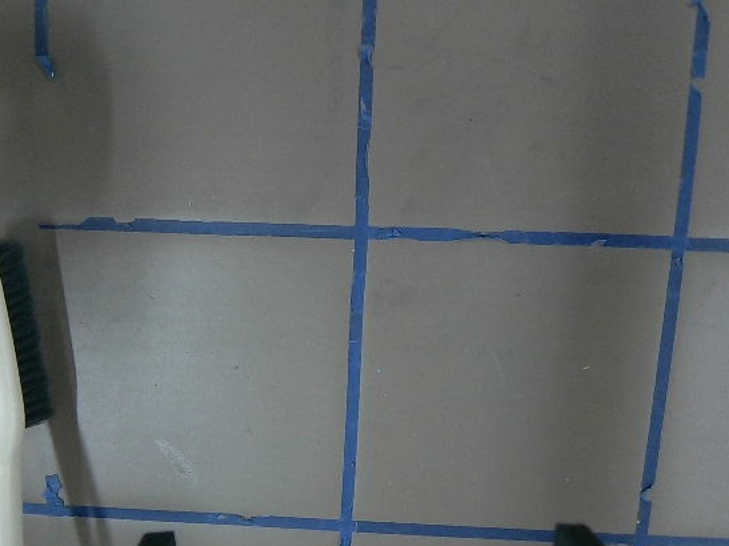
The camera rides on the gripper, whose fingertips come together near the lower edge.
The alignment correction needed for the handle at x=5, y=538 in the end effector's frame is 23.7 cm to the left and 13.3 cm down.
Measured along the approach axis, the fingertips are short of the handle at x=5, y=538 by 27.5 cm.
